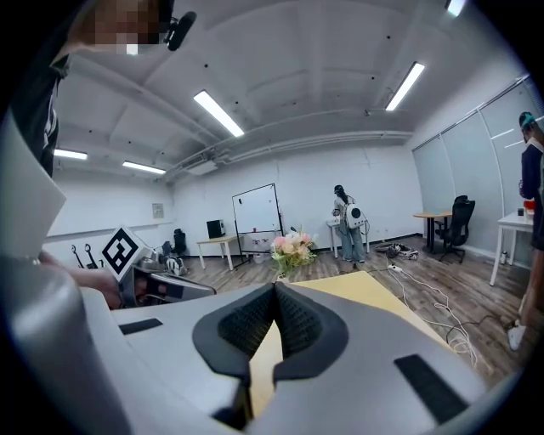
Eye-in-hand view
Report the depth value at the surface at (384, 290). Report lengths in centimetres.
The depth is 39.9 centimetres.
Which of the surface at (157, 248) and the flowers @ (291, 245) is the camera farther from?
The surface at (157, 248) is the farther one.
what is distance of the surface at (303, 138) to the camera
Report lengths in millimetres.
About 2779 millimetres from the camera.
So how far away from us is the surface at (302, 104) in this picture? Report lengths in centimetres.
227.9 centimetres from the camera.
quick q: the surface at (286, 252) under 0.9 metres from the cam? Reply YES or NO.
YES
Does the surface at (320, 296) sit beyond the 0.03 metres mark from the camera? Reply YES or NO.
YES
